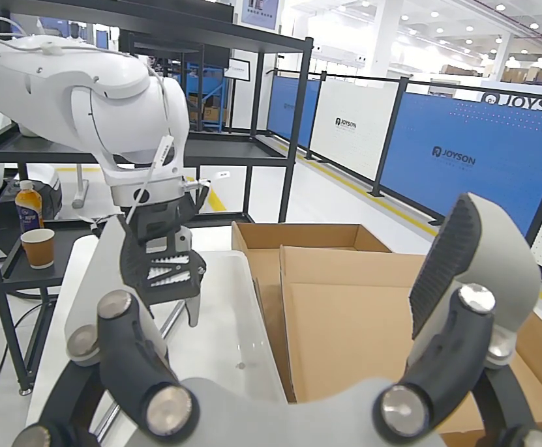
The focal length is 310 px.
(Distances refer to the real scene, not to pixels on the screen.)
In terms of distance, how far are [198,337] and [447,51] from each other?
5.884m

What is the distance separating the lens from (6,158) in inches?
28.54

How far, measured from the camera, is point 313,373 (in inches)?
13.32

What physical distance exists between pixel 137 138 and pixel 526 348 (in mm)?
524

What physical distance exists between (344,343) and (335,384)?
0.166 ft

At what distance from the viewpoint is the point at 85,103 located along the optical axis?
1.033ft

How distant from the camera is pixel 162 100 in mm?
332

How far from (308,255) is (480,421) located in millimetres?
266

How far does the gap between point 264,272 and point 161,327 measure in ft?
0.662

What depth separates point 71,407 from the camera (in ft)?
0.244

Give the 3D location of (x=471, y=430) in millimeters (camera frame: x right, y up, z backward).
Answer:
(192, -201, -304)

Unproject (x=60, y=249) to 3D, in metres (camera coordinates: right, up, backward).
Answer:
(-0.634, -0.076, -1.007)

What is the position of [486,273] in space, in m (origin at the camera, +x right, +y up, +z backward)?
(0.054, -0.013, -0.075)

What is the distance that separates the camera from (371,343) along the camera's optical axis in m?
0.372

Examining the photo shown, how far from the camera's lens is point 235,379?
1.331 ft

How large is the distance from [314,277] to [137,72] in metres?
0.333

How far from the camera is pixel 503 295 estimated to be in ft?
0.245

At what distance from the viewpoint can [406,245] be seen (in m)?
1.925
